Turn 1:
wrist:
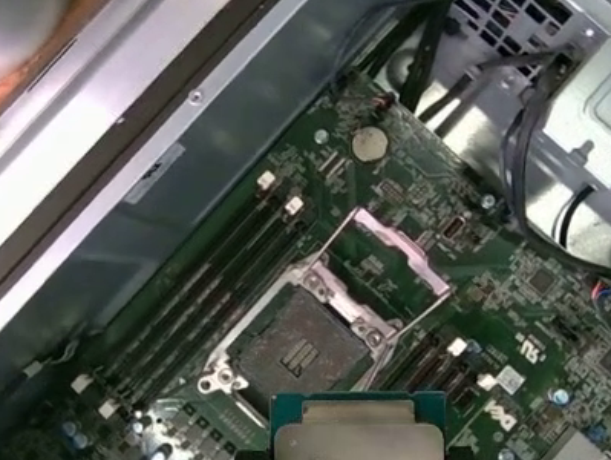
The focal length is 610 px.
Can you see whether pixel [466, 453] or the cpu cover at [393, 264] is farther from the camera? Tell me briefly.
The cpu cover at [393, 264].
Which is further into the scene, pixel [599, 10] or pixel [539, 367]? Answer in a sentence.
That would be pixel [539, 367].
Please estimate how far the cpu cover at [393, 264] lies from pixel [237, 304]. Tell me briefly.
Roughly 90 millimeters.
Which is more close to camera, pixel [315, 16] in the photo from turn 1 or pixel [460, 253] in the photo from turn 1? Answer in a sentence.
It looks like pixel [315, 16] in the photo from turn 1 is nearer.
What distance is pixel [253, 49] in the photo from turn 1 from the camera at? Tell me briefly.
Estimated at 198 millimeters.
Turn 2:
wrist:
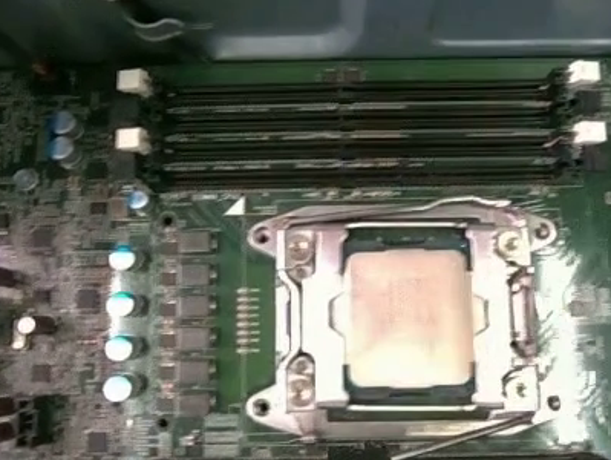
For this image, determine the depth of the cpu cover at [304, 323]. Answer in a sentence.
The camera is 195 millimeters from the cpu cover at [304, 323].
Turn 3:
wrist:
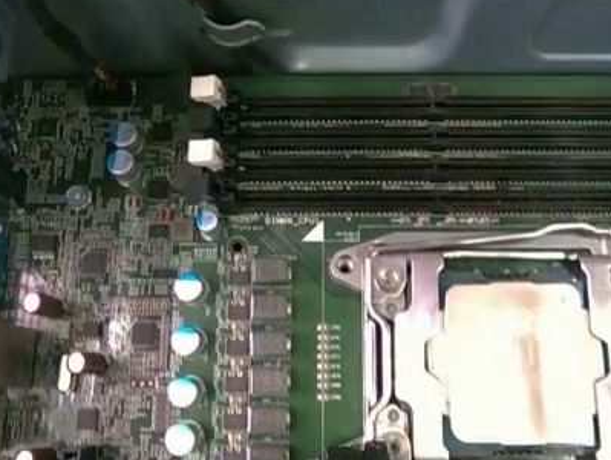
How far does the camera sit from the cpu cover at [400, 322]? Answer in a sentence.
The camera is 170 millimeters from the cpu cover at [400, 322].
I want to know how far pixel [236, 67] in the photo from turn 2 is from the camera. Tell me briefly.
215 millimeters from the camera.
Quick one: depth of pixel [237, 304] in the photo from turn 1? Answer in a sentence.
Its depth is about 339 millimeters.
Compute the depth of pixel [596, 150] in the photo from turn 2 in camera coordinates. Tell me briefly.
About 190 millimeters from the camera.
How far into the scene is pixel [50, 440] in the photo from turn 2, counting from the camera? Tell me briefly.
Around 195 millimeters.
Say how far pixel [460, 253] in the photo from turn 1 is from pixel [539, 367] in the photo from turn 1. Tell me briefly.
About 76 millimeters, straight-line.
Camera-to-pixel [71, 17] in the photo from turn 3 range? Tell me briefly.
Approximately 167 millimeters.
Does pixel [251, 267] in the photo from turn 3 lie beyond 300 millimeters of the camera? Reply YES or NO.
NO
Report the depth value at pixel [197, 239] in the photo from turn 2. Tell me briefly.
About 199 millimeters from the camera.
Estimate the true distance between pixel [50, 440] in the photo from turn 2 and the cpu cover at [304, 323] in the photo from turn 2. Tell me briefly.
Looks like 89 millimeters.
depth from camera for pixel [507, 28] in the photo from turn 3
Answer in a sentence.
It's about 173 millimeters away.
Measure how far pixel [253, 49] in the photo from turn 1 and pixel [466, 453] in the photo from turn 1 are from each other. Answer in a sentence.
My estimate is 136 millimeters.
